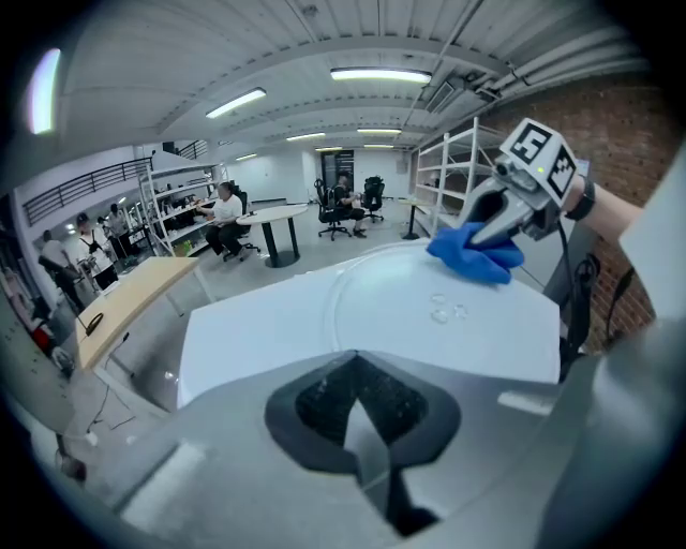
how far away is the cloth located at x=472, y=258 from the camera in this shot
(Unit: centimetres)
17.7 cm
Camera-to-point x=247, y=220 range? (Unit: centimetres)
170.4 cm
Which is nearer to us in this shot, point x=286, y=272 or point x=212, y=196?
point x=286, y=272
Depth to point x=220, y=250, please. (Unit: centimetres)
228.5 cm
